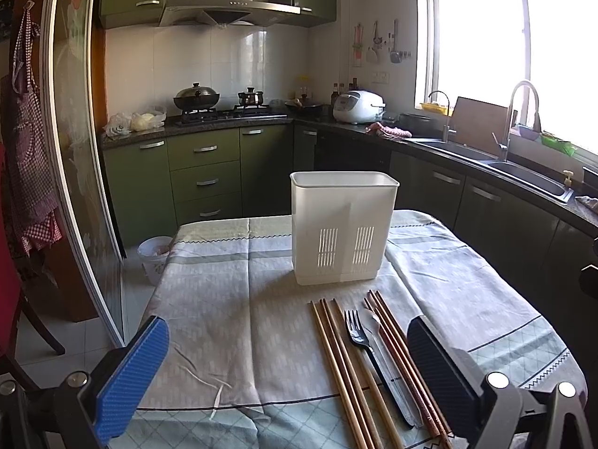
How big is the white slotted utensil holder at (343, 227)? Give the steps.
Actual size ≈ 16.5 cm
Opposite edges: (344, 171), (346, 282)
Apparent size = √((346 − 344)² + (282 − 171)²) = 111 px
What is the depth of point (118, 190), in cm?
150.6
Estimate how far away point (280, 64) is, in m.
2.136
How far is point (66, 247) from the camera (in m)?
1.010
